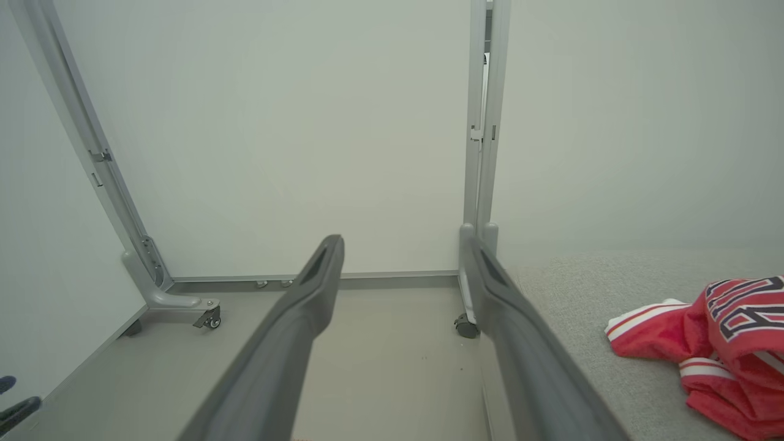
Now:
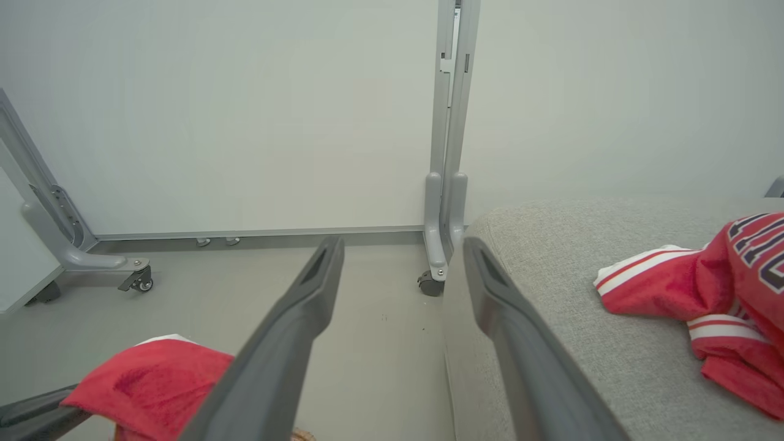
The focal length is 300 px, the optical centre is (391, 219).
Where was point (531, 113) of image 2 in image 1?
[555, 170]
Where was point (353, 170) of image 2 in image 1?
[395, 222]
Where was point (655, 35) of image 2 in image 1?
[664, 99]
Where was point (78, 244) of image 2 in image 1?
[159, 285]
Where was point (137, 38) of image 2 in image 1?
[225, 122]
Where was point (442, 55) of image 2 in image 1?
[472, 127]
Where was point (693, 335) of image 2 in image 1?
[682, 374]
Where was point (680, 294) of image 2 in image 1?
[669, 341]
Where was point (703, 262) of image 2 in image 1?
[688, 315]
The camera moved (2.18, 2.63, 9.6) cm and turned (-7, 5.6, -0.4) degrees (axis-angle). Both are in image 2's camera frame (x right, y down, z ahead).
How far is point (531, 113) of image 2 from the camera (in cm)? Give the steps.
Same point in image 1: (555, 170)
Lens distortion: small
Without the rotation = (555, 170) rotated by (7, -5.6, 0.4) degrees = (523, 136)
Parallax in y = 136 − 113 = 23 px
Pixels from centre = 136 − 219 = -83 px
Depth = (focal length × move down − pixels from centre × move ahead) ÷ parallax = (300 × 2.63 − (-83) × 9.6) ÷ 23 = (789 − (-796.8)) ÷ 23 = 1585.8 ÷ 23 = 68.9 cm
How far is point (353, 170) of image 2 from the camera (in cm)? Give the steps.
Same point in image 1: (395, 222)
Lens distortion: small
Without the rotation = (395, 222) rotated by (7, -5.6, 0.4) degrees = (366, 185)
Parallax in y = 185 − 170 = 15 px
Pixels from centre = 185 − 219 = -34 px
Depth = (focal length × move down − pixels from centre × move ahead) ÷ parallax = (300 × 2.63 − (-34) × 9.6) ÷ 15 = (789 − (-326.4)) ÷ 15 = 1115.4 ÷ 15 = 74.4 cm
